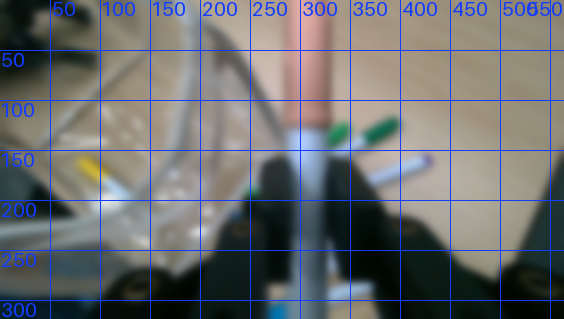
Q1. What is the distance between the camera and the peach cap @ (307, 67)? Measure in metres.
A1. around 0.096m

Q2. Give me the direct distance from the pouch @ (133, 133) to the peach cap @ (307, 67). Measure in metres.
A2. around 0.319m

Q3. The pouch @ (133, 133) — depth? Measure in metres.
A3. around 0.352m

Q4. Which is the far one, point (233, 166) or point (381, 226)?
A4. point (233, 166)

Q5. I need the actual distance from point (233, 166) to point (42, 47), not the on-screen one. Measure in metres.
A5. around 0.265m

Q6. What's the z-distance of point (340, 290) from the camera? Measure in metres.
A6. around 0.273m

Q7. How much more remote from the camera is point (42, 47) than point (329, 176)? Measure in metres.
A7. around 0.238m

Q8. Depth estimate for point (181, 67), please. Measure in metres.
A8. around 0.382m

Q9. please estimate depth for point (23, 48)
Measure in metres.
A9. around 0.332m

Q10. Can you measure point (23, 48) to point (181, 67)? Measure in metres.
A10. around 0.173m

